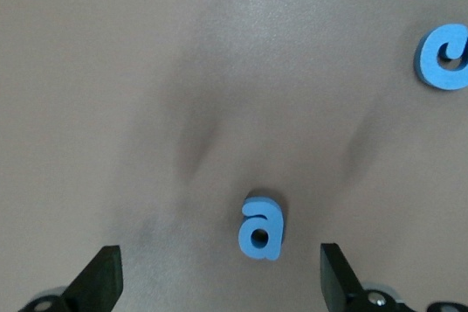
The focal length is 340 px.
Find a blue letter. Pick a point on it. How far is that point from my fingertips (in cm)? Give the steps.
Where the fingertips would meet: at (221, 249), depth: about 16.4 cm
Blue letter: at (260, 236), depth: about 19.3 cm
Ahead = object depth - fingertip depth = 19.3 - 16.4 = 2.9 cm
Right of the fingertips: about 2.0 cm
Down from the fingertips: about 0.3 cm
Straight-line distance = sqrt(ahead^2 + right^2 + down^2) = sqrt(2.9^2 + 2.0^2 + 0.3^2) = 3.5 cm
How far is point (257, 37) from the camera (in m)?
0.175
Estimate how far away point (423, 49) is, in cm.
16.5
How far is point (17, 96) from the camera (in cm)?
18.8
